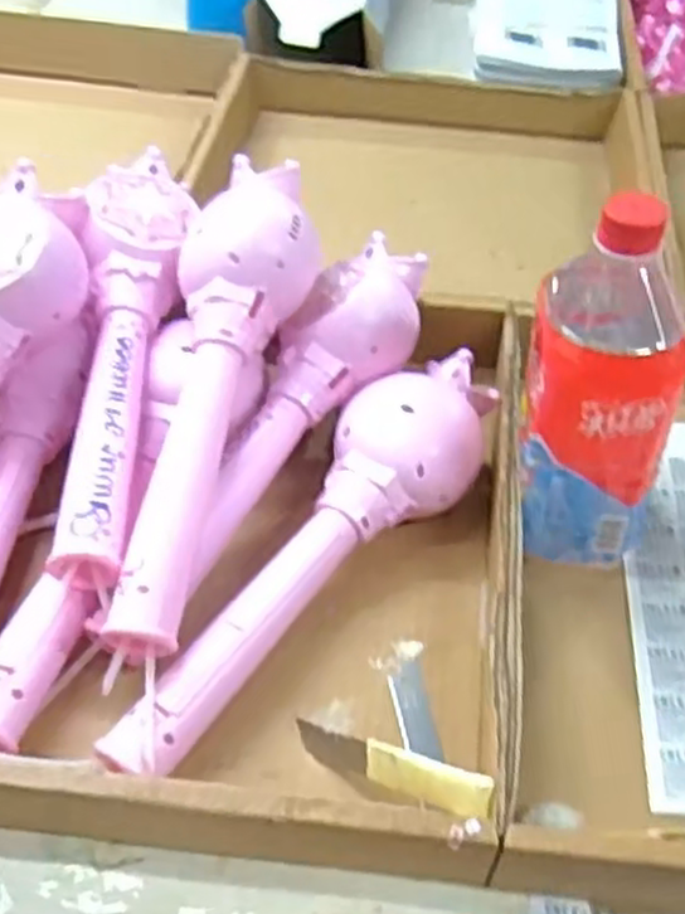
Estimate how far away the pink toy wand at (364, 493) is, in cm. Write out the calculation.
Opposite edges: (97, 753), (485, 386)
True size ≈ 30.2 cm
Apparent size = √((485 - 97)² + (753 - 386)²) = 534 px
Focal length ≈ 910 px
Distance = focal length × true size / apparent size = 910 × 30.2 / 534 = 51.5 cm
